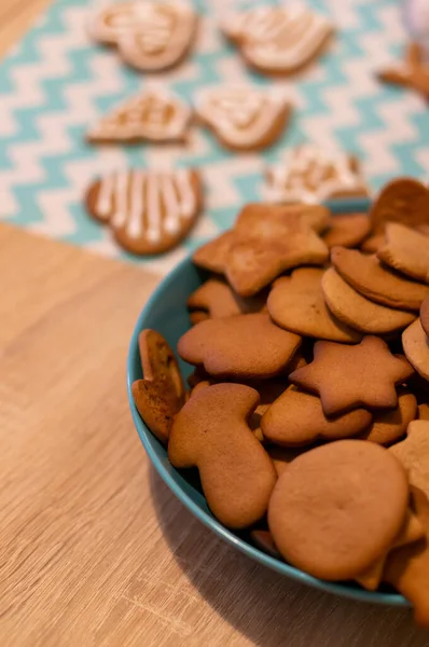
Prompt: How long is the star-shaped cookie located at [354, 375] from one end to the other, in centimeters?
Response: Looks like 5.2 cm.

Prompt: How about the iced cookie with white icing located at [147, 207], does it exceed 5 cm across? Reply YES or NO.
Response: YES.

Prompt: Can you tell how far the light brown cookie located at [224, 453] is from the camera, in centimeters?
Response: Approximately 43.8 cm.

